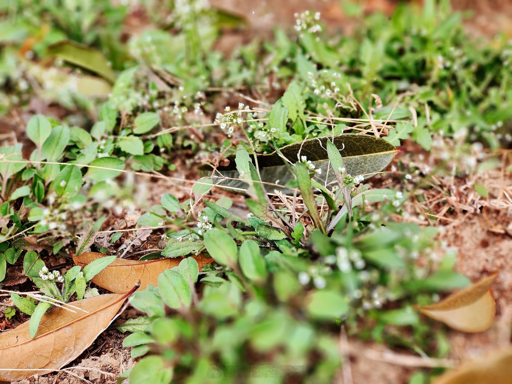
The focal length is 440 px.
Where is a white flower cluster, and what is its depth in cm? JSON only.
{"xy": [232, 118], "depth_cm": 28.0}
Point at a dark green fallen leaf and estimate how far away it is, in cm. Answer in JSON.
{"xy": [83, 58], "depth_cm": 40.4}
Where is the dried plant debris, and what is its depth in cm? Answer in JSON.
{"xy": [131, 270], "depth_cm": 27.2}
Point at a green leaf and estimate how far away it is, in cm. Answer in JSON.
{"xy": [315, 150], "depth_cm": 28.5}
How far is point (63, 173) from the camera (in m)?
0.281
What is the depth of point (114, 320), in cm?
26.9
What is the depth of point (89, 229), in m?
0.279
